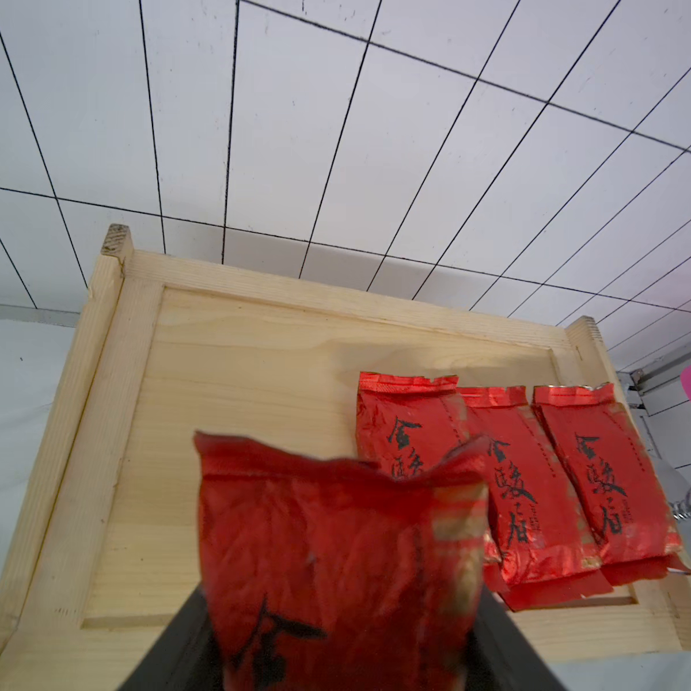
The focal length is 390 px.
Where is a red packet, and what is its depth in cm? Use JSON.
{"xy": [410, 411], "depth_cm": 18.7}
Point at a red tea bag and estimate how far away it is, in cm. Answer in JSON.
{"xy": [599, 447], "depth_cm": 20.8}
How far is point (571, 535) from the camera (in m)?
0.182
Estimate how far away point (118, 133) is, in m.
0.278
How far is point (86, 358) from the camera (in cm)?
16.6
